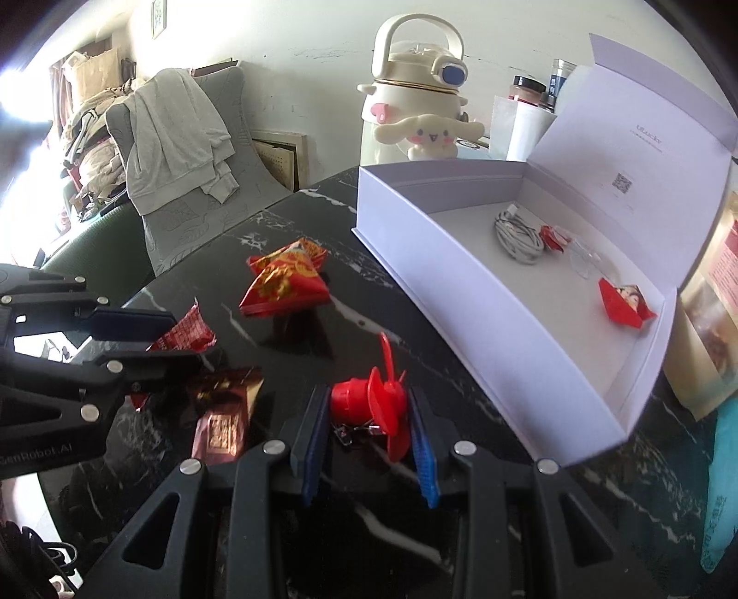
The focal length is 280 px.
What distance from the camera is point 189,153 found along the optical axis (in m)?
0.553

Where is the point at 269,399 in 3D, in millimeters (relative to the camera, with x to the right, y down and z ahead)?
(-50, 41, 135)

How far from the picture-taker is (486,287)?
0.119 m

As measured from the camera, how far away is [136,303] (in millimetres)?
169

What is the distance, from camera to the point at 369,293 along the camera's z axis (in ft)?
0.606

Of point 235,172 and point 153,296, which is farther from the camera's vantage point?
point 235,172

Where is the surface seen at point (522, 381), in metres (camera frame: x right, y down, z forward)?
(0.072, 0.029, 0.115)

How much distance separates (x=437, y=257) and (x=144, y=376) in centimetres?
15.2

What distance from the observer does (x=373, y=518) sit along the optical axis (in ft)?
0.335

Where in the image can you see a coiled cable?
(517, 235)

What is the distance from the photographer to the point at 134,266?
66.8 centimetres

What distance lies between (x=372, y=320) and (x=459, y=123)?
18.6 centimetres

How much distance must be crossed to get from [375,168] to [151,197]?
68.7 cm

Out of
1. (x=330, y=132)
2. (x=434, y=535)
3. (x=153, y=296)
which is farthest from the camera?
(x=330, y=132)

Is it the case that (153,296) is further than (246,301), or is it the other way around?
(153,296)

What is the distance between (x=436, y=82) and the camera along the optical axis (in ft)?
0.564

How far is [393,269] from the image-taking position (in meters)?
0.192

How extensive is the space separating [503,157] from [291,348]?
39.3 cm

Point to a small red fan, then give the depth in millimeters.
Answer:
[369,401], 105 millimeters

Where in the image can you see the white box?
(461, 295)
